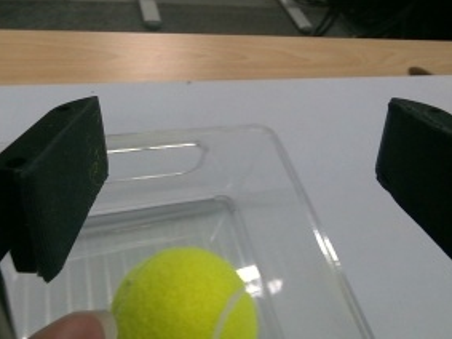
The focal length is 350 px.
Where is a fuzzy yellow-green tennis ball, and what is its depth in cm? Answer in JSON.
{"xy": [184, 299], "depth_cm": 13.3}
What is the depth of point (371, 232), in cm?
26.2
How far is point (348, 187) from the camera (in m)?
0.285
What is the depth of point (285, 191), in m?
0.189
